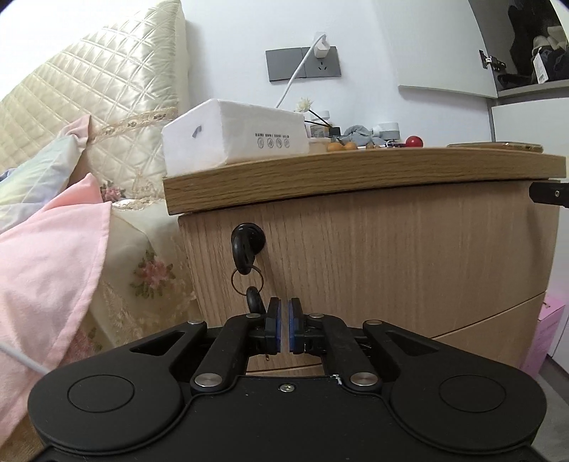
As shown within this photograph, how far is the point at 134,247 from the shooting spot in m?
0.24

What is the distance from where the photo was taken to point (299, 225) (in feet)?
0.57

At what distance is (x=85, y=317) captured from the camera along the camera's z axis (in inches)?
5.67

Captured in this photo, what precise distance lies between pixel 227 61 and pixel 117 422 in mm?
661

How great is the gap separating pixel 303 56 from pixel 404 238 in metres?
0.54

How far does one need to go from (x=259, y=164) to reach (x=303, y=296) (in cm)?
9.6

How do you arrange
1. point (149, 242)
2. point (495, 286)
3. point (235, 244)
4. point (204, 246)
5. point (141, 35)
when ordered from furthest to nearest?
point (141, 35), point (149, 242), point (495, 286), point (204, 246), point (235, 244)

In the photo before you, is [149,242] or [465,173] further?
[149,242]

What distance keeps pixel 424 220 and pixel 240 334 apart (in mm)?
153

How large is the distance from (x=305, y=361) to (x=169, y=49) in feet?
1.94

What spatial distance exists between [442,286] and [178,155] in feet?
0.84

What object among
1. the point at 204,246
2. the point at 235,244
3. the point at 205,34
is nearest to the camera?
the point at 235,244

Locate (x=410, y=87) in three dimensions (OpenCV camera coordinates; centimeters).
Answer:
(30.0, -37.5, 53.5)

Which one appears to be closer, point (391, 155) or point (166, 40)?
point (391, 155)

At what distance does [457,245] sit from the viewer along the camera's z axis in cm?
18.4

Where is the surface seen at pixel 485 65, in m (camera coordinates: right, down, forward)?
(0.567, -0.500, 0.481)

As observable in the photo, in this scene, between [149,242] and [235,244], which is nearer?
[235,244]

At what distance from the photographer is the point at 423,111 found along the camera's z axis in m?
0.56

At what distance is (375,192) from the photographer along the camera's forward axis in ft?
0.55

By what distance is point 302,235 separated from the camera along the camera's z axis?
17.5cm

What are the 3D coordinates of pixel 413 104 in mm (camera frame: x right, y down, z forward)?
(310, -335, 552)

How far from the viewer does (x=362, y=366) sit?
65mm

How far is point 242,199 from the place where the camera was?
0.518 ft
